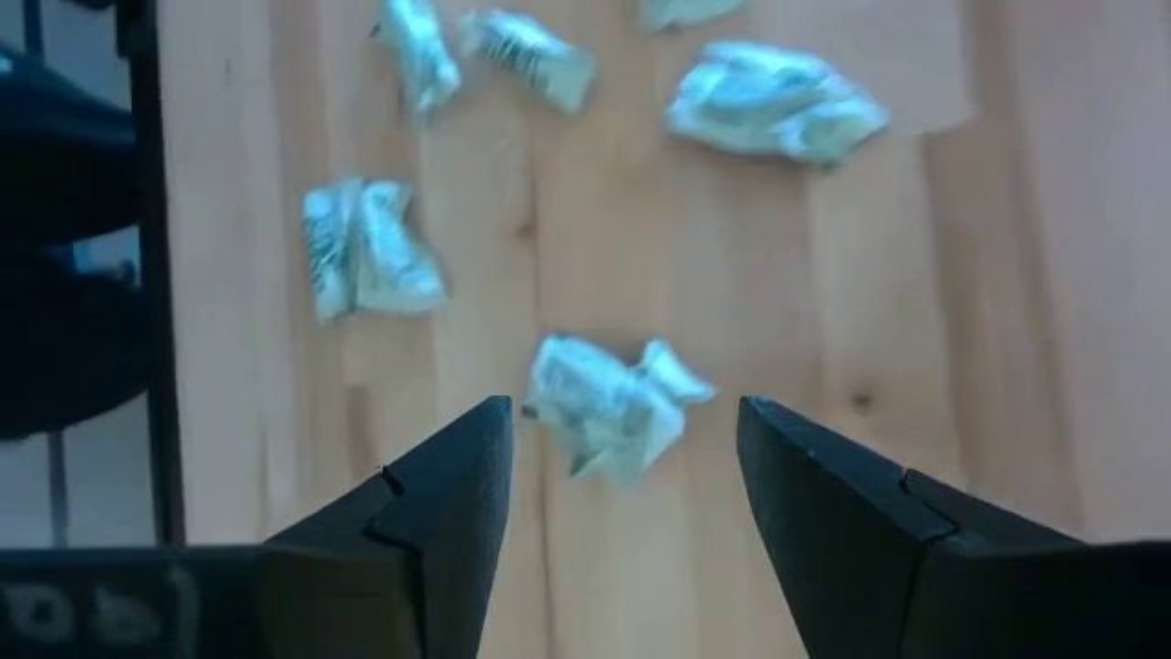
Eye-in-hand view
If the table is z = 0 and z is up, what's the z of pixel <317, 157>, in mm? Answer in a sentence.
It's 0mm up.

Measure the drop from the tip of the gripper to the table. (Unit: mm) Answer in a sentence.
The tips are 80mm up.

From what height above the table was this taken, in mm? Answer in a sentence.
It's 186mm up.

